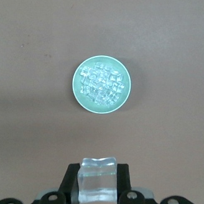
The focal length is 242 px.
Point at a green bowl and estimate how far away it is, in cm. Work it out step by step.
Pixel: (101, 87)
Opposite edges: (72, 84), (130, 84)
Span in pixels = 130 − 72 = 58 px
Actual span ≈ 13.6 cm
Depth = focal length × actual span / span in pixels = 242 × 13.6 / 58 = 56.7 cm
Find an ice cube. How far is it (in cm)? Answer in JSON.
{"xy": [98, 178], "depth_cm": 14.3}
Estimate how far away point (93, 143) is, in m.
0.620
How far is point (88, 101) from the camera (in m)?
0.580
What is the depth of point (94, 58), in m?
0.542
